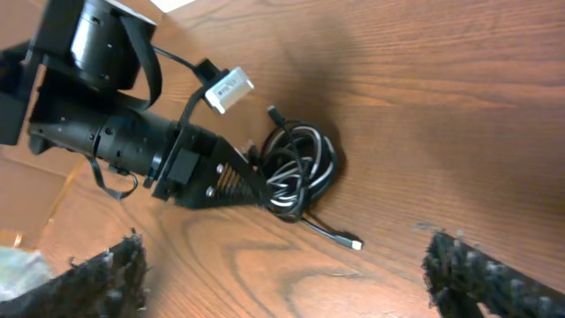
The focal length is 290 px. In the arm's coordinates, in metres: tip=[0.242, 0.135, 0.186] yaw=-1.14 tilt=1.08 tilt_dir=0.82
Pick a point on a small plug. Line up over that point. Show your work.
Small plug: pixel (354, 243)
Going straight down, the gripper lands at: (416, 299)
Offset right in the image ≈ -0.044 m
Offset up in the image ≈ 0.050 m
Image right, in the arm's axes = (cos(yaw), sin(yaw)) = (cos(-1.14), sin(-1.14)) = (0.418, -0.909)
Image up, in the arm's axes = (-sin(yaw), cos(yaw)) = (0.909, 0.418)
Move = offset right * image right + offset up * image up = -0.044 * (0.418, -0.909) + 0.050 * (0.909, 0.418) = (0.027, 0.061) m
Goal = tip + move = (0.242, 0.135) + (0.027, 0.061) = (0.269, 0.196) m
Distance to move = sqrt(0.027^2 + 0.061^2) = 0.067 m
Lined up before the move (within 0.02 m)? 0.067 >= 0.02, so no
